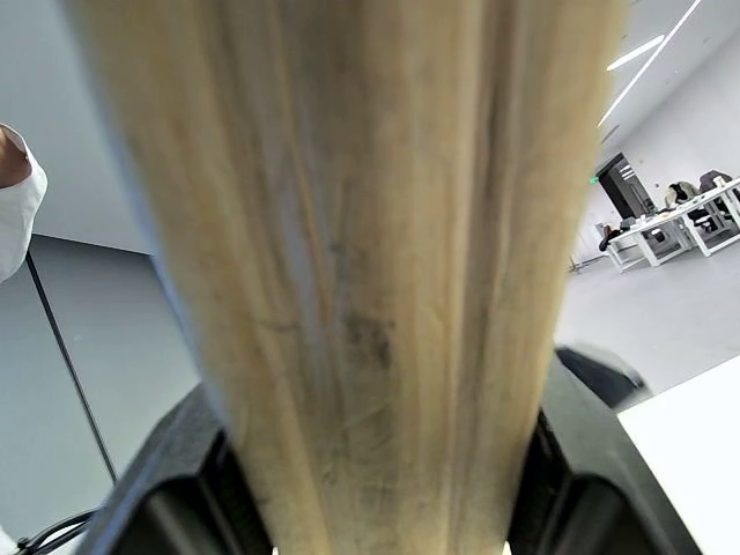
Seen from the camera, the surface at (328, 97) lies at a depth of four centimetres.
Of the surface at (396, 479) and the surface at (568, 36), the one farther from the camera is the surface at (396, 479).
The distance between the lens and the surface at (559, 394) is six centimetres.
The photo places the surface at (586, 402) at a depth of six centimetres.
The surface at (348, 491) appears at a camera distance of six centimetres.
